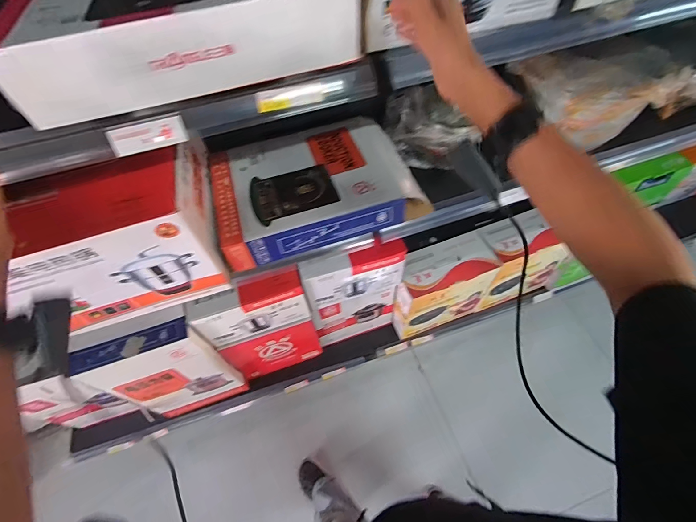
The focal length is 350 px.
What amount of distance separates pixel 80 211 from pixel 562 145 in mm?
689

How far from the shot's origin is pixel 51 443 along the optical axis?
4.420 feet

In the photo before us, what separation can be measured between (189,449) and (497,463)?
4.046 feet

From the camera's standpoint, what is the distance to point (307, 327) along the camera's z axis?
4.208 feet

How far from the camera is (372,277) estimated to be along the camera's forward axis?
3.689ft

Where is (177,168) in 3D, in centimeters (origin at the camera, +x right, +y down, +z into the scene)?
(-31.1, -16.9, 64.0)

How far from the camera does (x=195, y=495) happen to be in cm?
139.7

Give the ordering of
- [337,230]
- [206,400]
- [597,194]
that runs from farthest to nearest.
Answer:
[206,400]
[337,230]
[597,194]

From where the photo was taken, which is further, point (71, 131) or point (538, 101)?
point (538, 101)

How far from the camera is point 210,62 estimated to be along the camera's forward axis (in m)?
0.440

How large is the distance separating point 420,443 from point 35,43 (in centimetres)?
165.7

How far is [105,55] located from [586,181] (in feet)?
1.738

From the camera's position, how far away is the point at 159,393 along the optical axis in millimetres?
1142

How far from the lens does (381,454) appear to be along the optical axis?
1.517 meters

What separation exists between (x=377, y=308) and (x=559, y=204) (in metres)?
1.089

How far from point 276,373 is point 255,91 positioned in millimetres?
1227

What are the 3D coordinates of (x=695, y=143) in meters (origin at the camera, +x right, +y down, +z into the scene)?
(1.364, -0.463, 1.381)

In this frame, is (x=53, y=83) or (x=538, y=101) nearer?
(x=53, y=83)

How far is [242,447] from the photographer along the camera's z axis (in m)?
1.504

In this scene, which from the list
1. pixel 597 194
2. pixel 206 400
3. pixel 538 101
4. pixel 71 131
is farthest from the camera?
pixel 206 400

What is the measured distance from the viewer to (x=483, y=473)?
1380 mm

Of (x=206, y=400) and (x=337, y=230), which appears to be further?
(x=206, y=400)

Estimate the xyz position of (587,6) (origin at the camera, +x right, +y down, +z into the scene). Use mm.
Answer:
(382, -407, 561)
